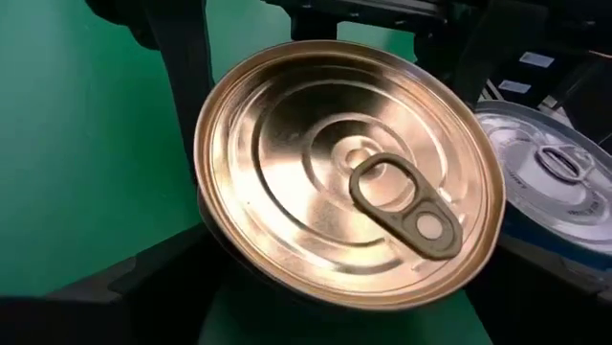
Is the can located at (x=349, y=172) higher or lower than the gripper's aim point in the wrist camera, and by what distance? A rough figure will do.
up 28 millimetres
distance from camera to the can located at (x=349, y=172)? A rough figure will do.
81 millimetres
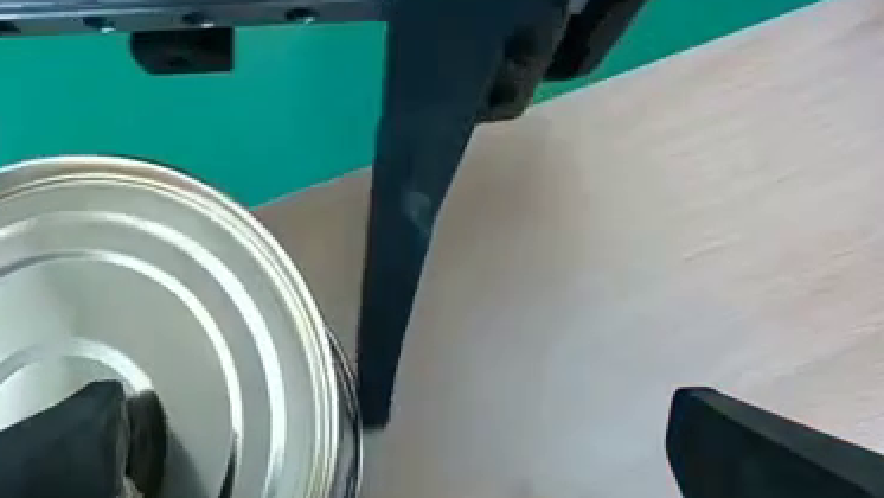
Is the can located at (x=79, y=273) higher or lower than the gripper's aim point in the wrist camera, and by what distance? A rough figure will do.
up 17 millimetres
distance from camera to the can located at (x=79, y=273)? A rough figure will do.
118 millimetres
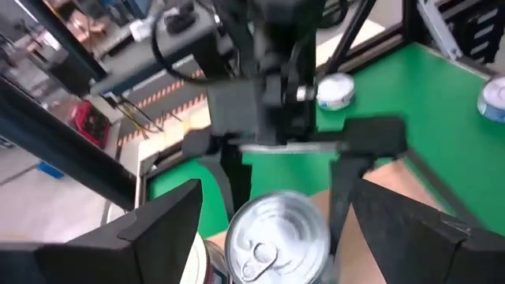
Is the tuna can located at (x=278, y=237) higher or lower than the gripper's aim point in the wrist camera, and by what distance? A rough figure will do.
down 80 millimetres
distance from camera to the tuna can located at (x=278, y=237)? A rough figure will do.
198 millimetres
